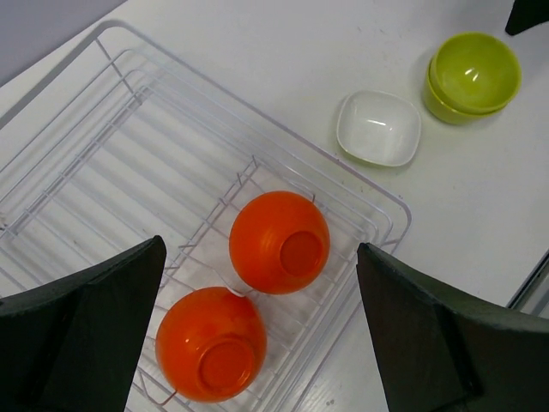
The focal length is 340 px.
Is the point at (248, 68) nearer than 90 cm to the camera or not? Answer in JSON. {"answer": true}
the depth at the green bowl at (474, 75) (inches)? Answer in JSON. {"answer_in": 18.0}
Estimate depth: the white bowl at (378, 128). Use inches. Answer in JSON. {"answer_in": 18.2}
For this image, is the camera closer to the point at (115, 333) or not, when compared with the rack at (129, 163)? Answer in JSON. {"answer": true}
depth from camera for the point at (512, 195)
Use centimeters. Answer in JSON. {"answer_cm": 44.5}
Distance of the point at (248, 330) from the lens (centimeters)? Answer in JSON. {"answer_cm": 30.9}
